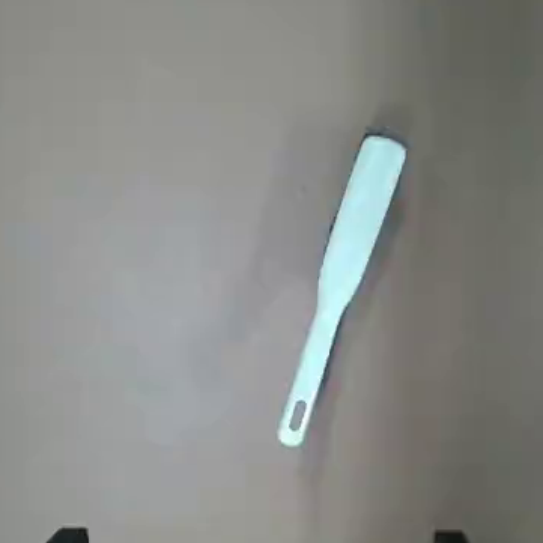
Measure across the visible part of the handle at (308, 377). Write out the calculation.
Physical size ≈ 12.1 cm
Opposite edges: (287, 445), (328, 315)
Size in pixels = √((328 − 287)² + (445 − 315)²) = 136 px
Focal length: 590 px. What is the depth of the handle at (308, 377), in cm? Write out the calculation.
Depth = focal length × physical size ÷ size in pixels = 590 × 12.1 ÷ 136 = 52.5 cm
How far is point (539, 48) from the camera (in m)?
0.508
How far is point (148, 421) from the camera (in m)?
0.604
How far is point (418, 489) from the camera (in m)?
0.622
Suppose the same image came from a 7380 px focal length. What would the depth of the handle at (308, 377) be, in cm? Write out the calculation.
Depth = focal length × physical size ÷ size in pixels = 7380 × 12.1 ÷ 136 = 656.6 cm
